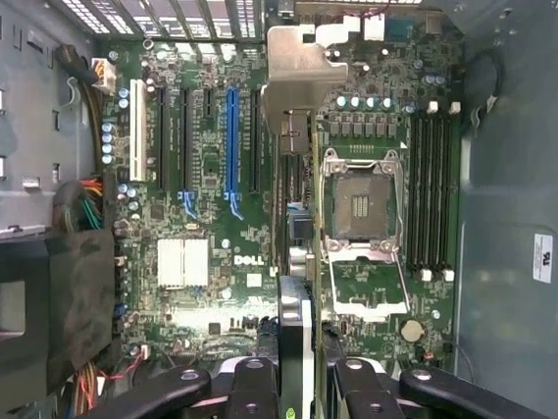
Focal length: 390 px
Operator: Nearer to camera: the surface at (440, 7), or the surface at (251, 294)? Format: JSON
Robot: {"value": "surface at (440, 7)"}
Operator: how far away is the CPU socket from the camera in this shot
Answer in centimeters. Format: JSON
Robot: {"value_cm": 34.8}
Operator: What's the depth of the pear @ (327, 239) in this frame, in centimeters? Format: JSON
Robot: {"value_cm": null}
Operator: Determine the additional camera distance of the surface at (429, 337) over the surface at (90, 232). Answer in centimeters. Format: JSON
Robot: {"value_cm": 7.3}
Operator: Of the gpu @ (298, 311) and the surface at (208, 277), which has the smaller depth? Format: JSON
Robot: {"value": "gpu @ (298, 311)"}
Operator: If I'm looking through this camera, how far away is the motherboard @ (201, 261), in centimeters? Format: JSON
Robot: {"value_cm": 34.1}
